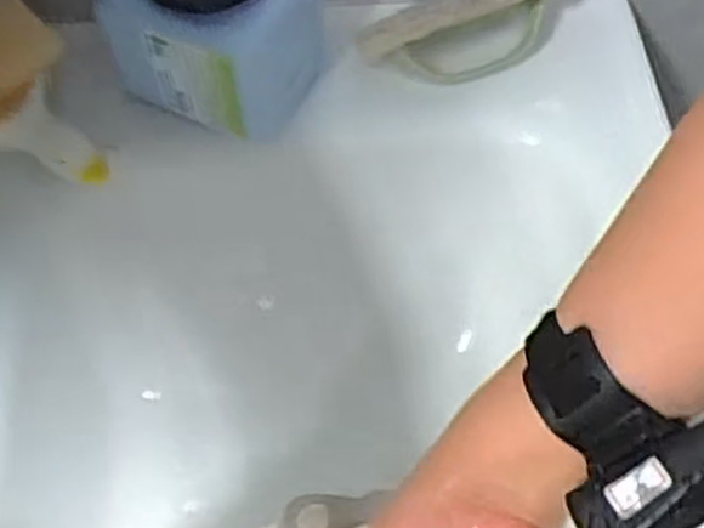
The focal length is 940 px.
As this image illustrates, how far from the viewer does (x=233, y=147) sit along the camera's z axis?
56.2 cm

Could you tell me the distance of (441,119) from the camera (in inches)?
22.44

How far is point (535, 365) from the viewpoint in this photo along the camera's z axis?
15.59 inches

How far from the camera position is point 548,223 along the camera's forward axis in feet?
1.897

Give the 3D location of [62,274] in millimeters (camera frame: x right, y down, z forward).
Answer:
(-167, 6, 563)

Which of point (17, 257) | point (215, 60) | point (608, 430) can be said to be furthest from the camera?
point (17, 257)

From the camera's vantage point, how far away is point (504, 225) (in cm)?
57.9

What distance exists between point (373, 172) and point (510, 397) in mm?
207

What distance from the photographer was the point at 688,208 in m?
0.338

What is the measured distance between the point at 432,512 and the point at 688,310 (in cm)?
14.4

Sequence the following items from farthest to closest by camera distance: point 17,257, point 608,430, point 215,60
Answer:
point 17,257
point 215,60
point 608,430

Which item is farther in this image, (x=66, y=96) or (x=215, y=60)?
(x=66, y=96)

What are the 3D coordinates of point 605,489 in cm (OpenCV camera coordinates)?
(9.8, 8.7, 36.4)

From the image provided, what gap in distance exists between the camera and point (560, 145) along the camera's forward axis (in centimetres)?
56.8

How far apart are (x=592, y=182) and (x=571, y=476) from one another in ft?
0.741

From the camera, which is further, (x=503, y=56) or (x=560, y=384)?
(x=503, y=56)

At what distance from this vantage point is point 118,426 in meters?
0.584

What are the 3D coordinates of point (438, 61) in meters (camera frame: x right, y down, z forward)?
(0.054, -0.126, 0.579)

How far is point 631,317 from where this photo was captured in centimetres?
36.5

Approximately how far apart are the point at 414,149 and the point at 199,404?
0.204m

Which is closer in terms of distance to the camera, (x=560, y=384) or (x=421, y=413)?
(x=560, y=384)

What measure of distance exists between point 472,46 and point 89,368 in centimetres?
30.4

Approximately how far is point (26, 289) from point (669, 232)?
37.2 centimetres
